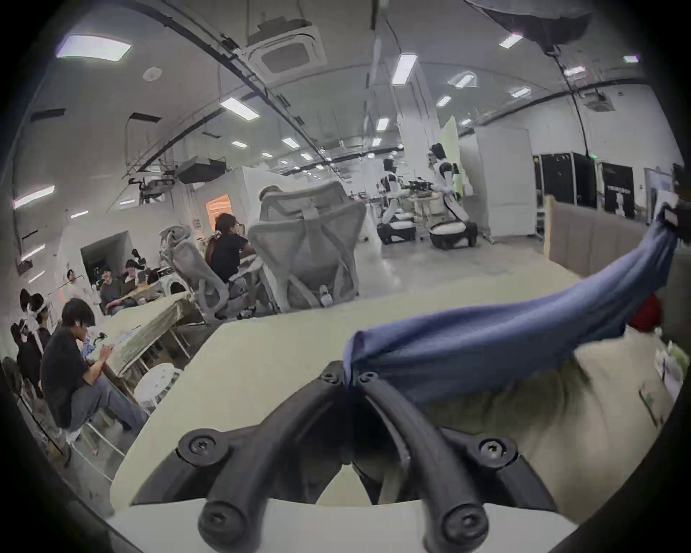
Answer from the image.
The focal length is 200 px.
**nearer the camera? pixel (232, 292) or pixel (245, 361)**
Pixel (245, 361).

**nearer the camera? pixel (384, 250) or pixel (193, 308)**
Pixel (193, 308).

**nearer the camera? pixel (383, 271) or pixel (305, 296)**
Pixel (305, 296).

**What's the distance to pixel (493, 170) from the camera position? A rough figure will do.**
2.2 m.

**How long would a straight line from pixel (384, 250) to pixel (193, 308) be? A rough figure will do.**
2.9 m.

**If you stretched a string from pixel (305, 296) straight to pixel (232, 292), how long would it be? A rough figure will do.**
0.8 m.

